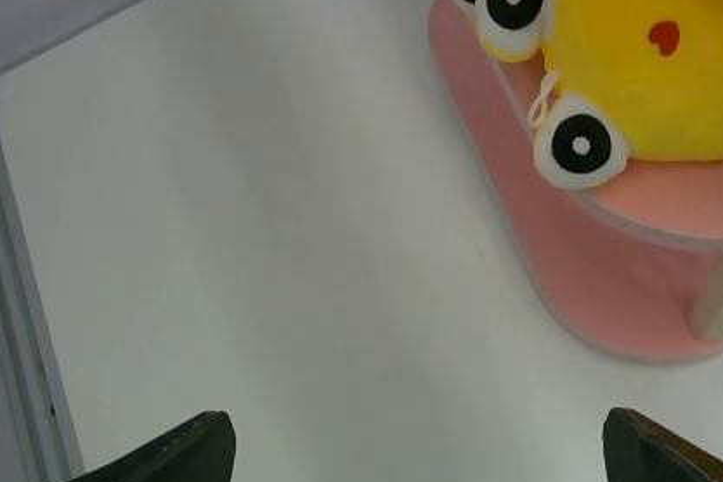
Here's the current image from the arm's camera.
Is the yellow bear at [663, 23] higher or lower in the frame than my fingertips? higher
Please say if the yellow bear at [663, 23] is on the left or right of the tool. right
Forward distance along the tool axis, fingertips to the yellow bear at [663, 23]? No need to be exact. ~154 mm
